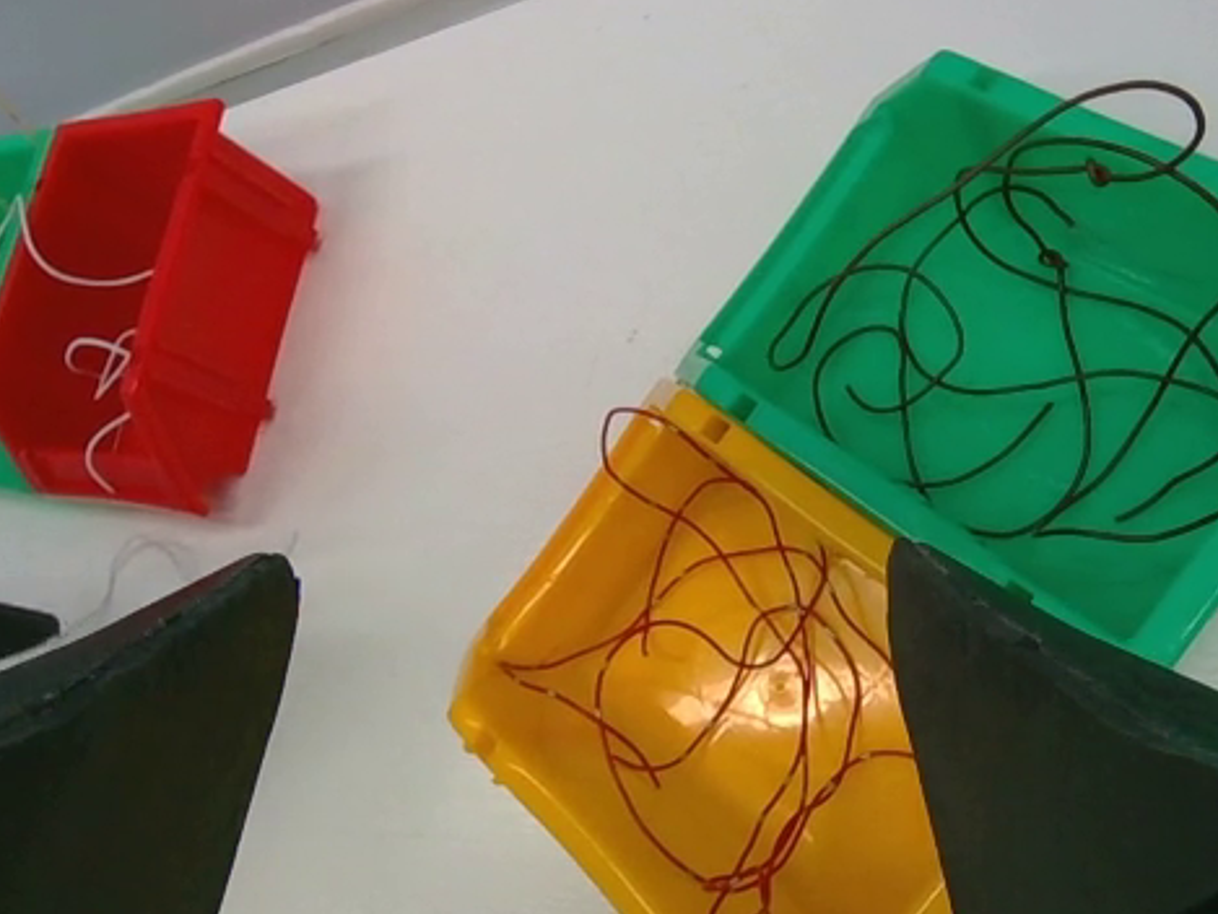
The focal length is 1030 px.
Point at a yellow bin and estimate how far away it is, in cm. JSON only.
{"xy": [816, 834], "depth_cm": 31.2}
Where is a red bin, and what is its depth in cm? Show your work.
Position in the image: (131, 183)
Edge pixels: (89, 497), (214, 101)
Size in pixels = sqrt((214 - 89)^2 + (497 - 101)^2) = 415 px
Actual size ≈ 19.2 cm
Depth = focal length * actual size / size in pixels = 1030 * 19.2 / 415 = 47.7 cm
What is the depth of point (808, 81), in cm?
40.8
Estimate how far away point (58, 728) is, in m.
0.09
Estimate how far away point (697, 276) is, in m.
0.40
